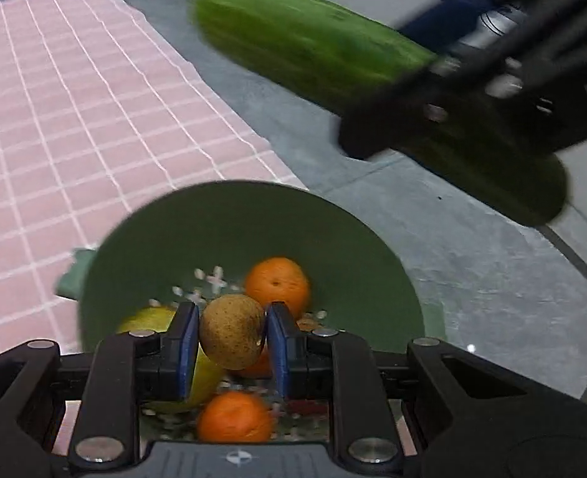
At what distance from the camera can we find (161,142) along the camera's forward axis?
444 mm

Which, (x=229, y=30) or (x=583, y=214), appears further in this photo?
(x=583, y=214)

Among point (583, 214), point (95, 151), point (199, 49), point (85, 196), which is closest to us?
point (85, 196)

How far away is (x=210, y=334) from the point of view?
0.144 m

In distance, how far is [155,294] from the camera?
30.8cm

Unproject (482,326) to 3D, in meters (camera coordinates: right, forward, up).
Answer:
(0.395, 0.902, -0.183)

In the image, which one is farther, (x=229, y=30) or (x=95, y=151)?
(x=95, y=151)

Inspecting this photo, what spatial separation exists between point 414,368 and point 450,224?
1048 mm

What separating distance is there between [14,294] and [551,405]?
34.1 cm

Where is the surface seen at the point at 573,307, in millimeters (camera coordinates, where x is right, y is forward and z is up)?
(691, 987, -177)

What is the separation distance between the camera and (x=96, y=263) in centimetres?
24.6

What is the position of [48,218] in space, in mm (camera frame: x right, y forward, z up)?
(-204, 352, 15)

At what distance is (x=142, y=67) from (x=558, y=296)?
102.3 centimetres

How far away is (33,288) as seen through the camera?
307 millimetres

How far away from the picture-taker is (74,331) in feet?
0.971

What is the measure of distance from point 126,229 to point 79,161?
181 mm

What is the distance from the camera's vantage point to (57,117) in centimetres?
43.9

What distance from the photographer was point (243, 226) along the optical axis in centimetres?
33.0

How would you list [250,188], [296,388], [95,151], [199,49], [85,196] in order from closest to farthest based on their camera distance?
[296,388]
[250,188]
[85,196]
[95,151]
[199,49]

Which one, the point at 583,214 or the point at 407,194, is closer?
the point at 407,194

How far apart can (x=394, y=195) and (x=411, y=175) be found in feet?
0.360

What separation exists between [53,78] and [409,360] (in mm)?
540

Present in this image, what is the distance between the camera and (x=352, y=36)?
0.140 m
